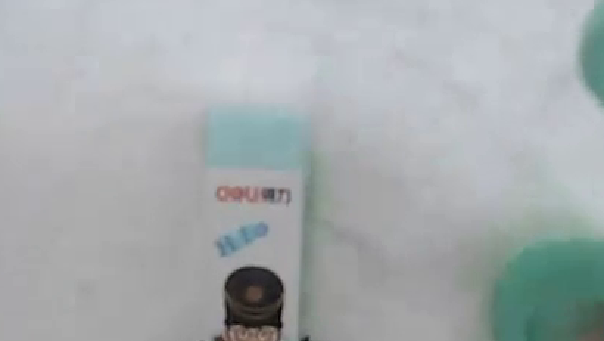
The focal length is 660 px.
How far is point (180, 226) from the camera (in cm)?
15.3
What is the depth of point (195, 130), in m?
0.15
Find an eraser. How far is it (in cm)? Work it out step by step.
Location: (255, 145)
Edges: (206, 283), (299, 287)
Apparent size = √((299 − 206)² + (287 − 283)²) = 93 px
Physical size ≈ 1.7 cm
Depth = focal length × physical size / apparent size = 660 × 1.7 / 93 = 12.1 cm
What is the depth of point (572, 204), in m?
0.14
